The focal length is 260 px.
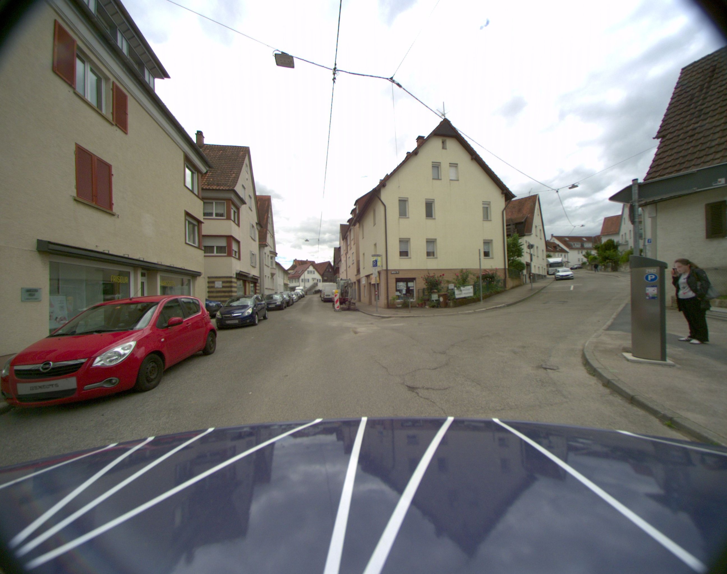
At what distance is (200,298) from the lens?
560 inches

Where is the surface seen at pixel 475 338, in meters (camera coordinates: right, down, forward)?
(3.31, 1.46, 7.62)

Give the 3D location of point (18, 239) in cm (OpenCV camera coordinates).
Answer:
(-758, -110, 558)

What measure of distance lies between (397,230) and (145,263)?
14409mm

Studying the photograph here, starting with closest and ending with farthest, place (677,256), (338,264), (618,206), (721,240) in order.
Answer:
1. (618,206)
2. (721,240)
3. (677,256)
4. (338,264)

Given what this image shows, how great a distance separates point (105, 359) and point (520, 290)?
24.3 m

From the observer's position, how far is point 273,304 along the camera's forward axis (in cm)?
2048

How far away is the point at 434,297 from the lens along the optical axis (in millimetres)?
16020

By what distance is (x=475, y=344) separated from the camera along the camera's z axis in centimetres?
701

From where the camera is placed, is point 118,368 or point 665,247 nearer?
point 118,368

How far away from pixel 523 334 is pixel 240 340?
30.4 feet

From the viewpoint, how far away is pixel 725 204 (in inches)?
308

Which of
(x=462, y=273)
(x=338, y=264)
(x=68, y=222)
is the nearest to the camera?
(x=68, y=222)

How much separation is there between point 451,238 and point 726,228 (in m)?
12.7

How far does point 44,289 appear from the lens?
6.05 meters

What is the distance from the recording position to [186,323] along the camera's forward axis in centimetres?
560

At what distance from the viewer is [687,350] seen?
511 centimetres

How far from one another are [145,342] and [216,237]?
59.0ft

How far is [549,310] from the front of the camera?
38.7 feet

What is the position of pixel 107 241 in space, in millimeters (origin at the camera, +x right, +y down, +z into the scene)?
(-8061, -1519, 7988)

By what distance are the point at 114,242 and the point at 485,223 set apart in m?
21.6

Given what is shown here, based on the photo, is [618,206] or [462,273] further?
[462,273]

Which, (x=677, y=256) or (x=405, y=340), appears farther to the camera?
(x=677, y=256)
